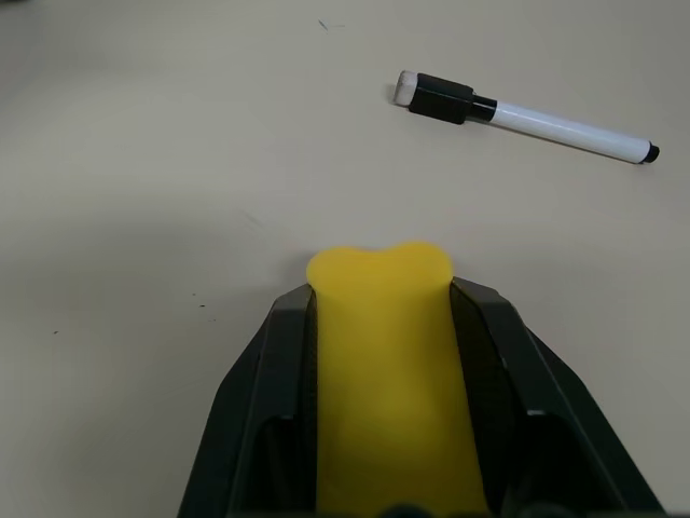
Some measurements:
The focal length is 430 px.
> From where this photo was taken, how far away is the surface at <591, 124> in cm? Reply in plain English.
The camera's distance to the surface at <591, 124> comes out to 18.5 centimeters.
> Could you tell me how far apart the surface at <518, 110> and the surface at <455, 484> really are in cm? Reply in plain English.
The distance separating the surface at <518, 110> and the surface at <455, 484> is roughly 14.5 centimeters.
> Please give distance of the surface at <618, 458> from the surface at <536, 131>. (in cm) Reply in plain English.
Measured in 3D, the distance from the surface at <618, 458> to the surface at <536, 131> is 14.3 centimeters.
